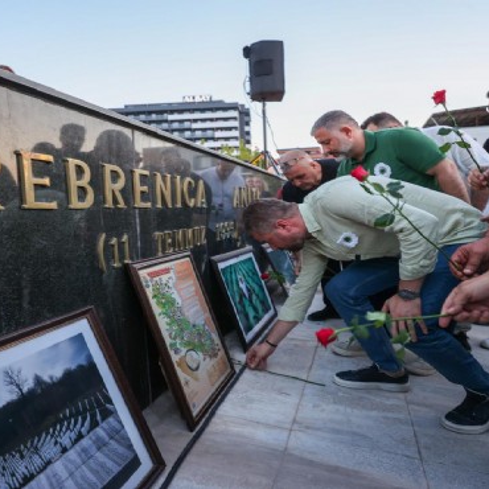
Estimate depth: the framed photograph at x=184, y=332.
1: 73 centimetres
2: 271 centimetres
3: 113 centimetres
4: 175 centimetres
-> 4: 175 centimetres
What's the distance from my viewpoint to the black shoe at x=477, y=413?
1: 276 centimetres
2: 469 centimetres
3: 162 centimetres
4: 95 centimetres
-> 3: 162 centimetres
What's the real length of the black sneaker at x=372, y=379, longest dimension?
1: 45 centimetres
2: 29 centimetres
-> 2: 29 centimetres
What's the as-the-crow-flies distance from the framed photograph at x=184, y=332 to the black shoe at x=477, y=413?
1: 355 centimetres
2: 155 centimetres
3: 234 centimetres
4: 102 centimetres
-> 4: 102 centimetres
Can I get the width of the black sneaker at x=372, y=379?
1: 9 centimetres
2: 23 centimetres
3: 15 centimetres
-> 1: 9 centimetres
